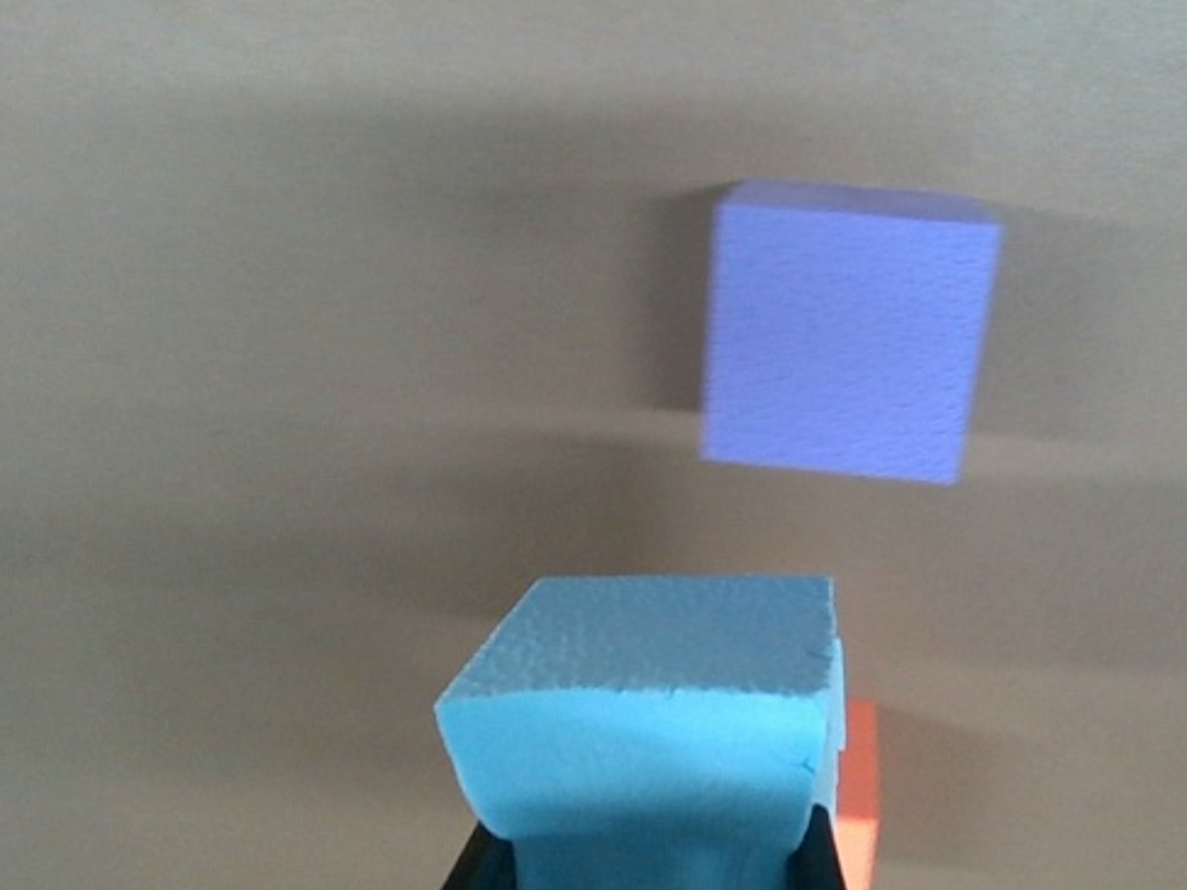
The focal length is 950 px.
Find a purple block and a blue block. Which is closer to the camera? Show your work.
Purple block: at (849, 291), depth ~ 20.9 cm
Blue block: at (644, 727), depth ~ 14.0 cm
Depths: 14.0 < 20.9
Closer: blue block
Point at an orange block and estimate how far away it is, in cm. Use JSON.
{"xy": [861, 759], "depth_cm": 30.8}
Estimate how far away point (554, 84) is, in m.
0.255
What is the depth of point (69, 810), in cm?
40.7
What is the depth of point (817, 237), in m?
0.206
